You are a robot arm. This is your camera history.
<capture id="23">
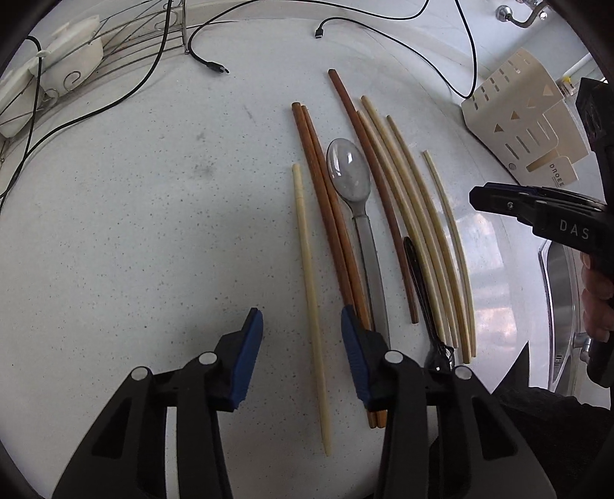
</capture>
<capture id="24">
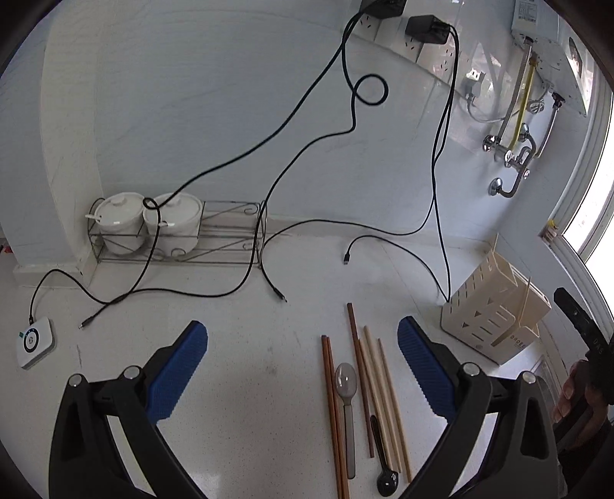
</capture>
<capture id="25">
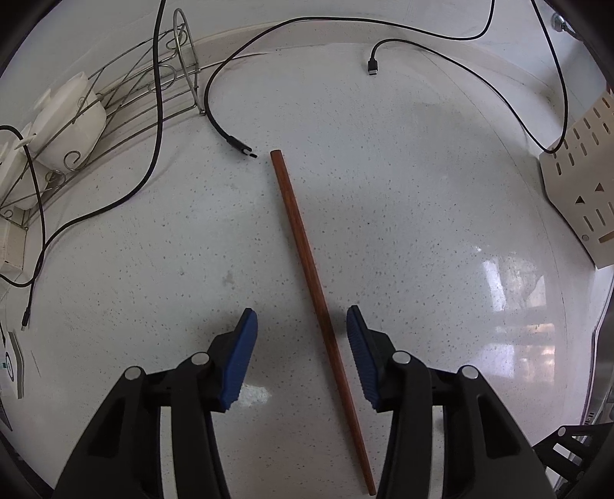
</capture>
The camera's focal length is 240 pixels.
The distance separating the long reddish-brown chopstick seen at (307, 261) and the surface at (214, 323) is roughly 65 mm.
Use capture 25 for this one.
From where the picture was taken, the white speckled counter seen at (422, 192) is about 147 mm away.
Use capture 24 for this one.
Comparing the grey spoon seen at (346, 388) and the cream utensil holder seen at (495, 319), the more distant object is the cream utensil holder.
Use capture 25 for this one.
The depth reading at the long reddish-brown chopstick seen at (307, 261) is 133 mm.
